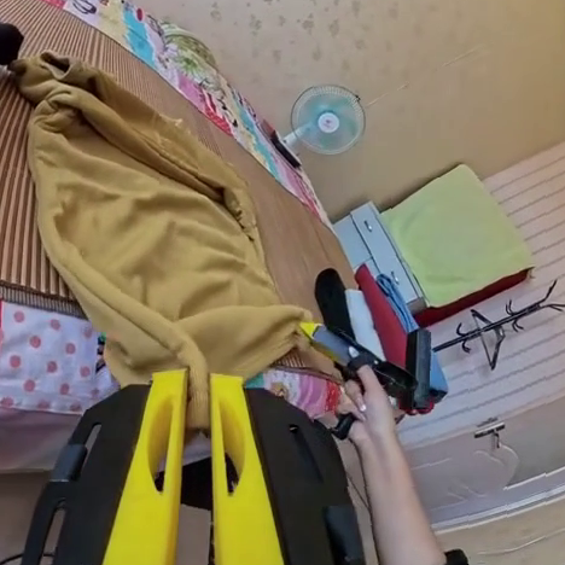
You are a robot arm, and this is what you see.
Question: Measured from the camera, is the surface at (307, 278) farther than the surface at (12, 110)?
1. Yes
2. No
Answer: 1

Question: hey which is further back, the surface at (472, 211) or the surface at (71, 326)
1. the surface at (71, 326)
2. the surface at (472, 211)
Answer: 2

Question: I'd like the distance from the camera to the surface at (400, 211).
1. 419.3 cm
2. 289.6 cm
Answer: 2

